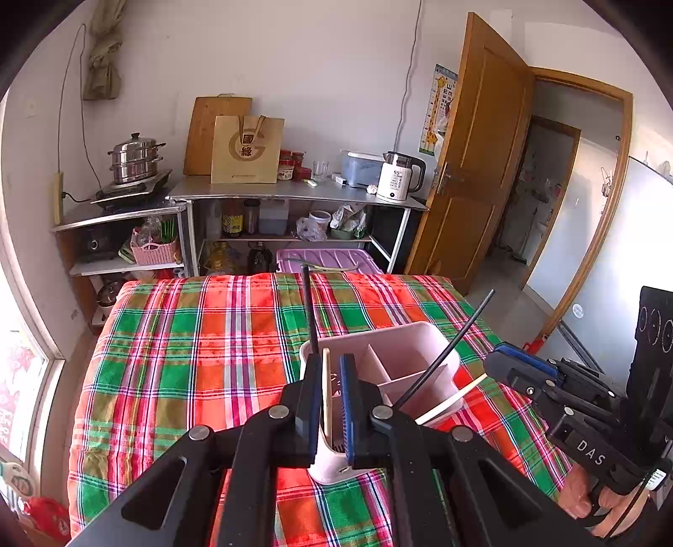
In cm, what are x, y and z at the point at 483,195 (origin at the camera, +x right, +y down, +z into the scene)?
(95.1, -62.7, 134.9)

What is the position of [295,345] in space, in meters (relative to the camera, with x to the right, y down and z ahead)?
(-0.059, 0.078, 0.389)

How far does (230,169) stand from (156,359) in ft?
3.186

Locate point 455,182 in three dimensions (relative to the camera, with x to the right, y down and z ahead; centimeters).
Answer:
(65.7, -60.6, 119.1)

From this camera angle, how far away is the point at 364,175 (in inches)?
49.71

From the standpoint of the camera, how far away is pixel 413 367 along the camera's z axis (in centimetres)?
28.7

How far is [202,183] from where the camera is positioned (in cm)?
100.2

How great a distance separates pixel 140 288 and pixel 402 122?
63.83 inches

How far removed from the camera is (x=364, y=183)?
1288 millimetres

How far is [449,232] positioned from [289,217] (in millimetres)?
951

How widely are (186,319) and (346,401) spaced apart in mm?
388

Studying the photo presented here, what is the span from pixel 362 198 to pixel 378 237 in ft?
1.408

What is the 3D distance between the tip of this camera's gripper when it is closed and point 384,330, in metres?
0.127

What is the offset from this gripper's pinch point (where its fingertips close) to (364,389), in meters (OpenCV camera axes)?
(0.012, 0.001, -0.038)

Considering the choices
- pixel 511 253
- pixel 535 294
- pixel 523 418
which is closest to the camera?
pixel 523 418

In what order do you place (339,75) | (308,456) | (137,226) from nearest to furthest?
(308,456) → (137,226) → (339,75)

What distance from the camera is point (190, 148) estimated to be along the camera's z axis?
103.0 cm

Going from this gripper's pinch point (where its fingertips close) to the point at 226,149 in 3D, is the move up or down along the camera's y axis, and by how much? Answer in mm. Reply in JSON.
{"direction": "up", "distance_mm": 668}

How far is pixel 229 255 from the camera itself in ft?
4.513

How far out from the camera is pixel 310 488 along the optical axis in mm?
221

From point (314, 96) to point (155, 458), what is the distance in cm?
156.5

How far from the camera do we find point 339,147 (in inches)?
52.25

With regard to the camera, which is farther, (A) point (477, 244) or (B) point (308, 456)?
(A) point (477, 244)

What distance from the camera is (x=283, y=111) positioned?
1.115 m

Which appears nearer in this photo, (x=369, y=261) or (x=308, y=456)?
(x=308, y=456)

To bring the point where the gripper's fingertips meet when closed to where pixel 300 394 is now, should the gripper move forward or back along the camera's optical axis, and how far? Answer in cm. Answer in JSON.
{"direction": "back", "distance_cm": 4.0}

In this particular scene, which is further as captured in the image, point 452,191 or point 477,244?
point 477,244
